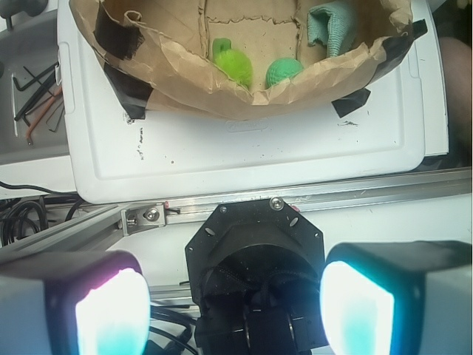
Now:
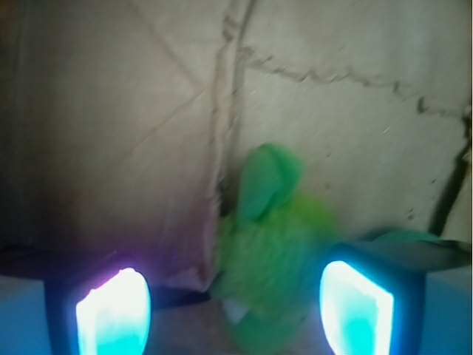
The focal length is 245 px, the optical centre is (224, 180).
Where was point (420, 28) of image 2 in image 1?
out of view
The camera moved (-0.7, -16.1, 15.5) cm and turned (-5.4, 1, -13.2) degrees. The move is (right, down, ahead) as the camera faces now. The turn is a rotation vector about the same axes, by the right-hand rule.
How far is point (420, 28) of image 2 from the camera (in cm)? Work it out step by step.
Same point in image 1: out of view, so can't triangulate
Depth by eye ≈ 9.1 cm
